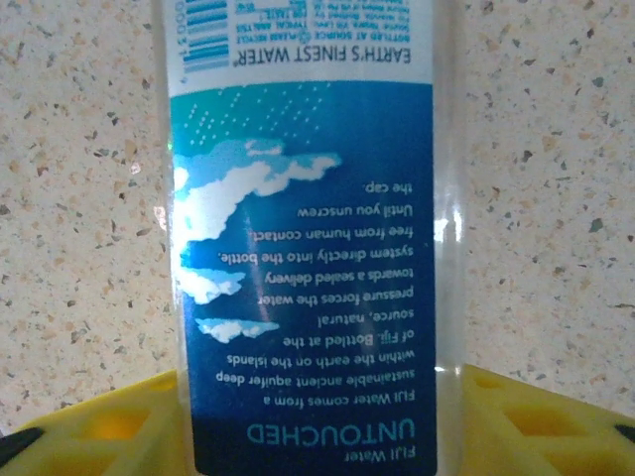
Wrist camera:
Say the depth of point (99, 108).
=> About 11.2 cm.
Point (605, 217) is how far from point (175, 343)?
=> About 12.9 cm.
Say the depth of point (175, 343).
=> About 11.8 cm.
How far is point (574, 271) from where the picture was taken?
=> About 10.8 cm.
